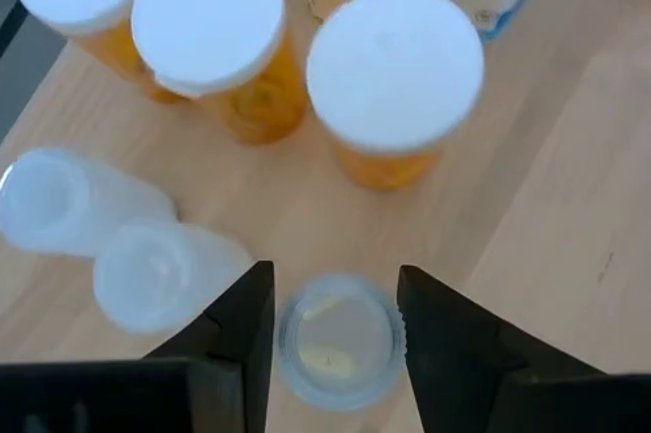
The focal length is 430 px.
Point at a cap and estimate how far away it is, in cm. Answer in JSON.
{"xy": [397, 49], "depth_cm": 11.2}
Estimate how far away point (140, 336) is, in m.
0.176
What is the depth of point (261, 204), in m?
0.177
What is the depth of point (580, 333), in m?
0.282
